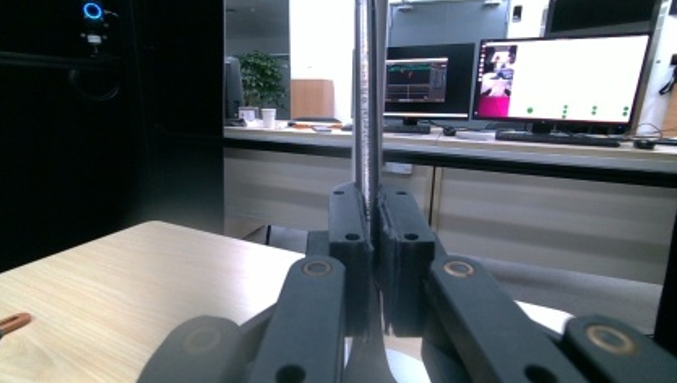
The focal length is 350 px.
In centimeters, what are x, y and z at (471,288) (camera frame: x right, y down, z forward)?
(2.5, 1.8, 6.5)

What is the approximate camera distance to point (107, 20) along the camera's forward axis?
1370 millimetres

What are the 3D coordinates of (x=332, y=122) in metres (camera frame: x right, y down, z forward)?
(-0.038, -0.412, 2.109)

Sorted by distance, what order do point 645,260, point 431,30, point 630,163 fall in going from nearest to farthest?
point 630,163, point 645,260, point 431,30

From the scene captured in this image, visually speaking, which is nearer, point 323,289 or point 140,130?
point 323,289

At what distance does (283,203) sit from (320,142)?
567mm

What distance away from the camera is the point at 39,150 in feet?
4.117

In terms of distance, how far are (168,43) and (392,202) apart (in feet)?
5.302

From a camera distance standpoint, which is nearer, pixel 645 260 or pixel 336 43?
pixel 645 260

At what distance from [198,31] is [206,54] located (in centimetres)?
9.2

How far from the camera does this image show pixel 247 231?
7.376 ft

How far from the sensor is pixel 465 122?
1.705 meters

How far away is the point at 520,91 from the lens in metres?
1.521

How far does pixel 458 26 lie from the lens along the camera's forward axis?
13.189 feet

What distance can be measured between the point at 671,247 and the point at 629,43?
2.768 ft

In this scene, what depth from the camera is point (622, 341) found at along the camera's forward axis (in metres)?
0.052

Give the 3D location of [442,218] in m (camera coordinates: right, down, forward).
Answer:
(0.451, 0.116, 1.534)

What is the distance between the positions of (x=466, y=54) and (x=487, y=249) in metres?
0.886

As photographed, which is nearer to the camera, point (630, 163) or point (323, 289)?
point (323, 289)

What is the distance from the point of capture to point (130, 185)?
1.595m

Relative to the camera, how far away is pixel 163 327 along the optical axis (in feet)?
1.389

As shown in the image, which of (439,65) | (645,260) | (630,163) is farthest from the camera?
(439,65)

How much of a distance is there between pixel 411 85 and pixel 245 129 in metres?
0.839
